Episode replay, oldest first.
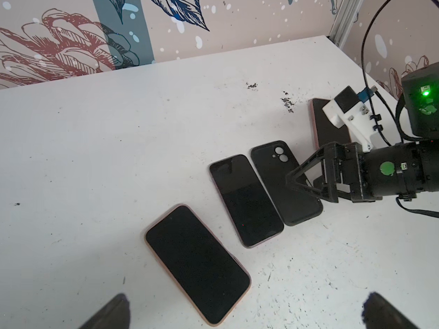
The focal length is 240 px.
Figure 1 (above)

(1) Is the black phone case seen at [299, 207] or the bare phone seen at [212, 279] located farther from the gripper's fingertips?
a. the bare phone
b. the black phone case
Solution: b
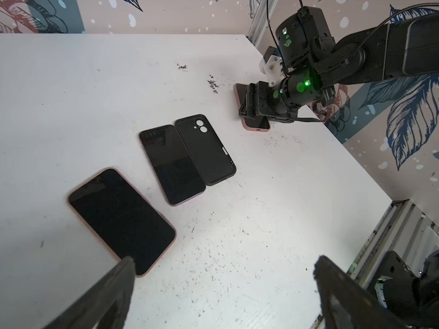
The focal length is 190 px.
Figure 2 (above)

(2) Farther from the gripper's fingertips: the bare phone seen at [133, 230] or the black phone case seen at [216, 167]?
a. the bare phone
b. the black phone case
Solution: b
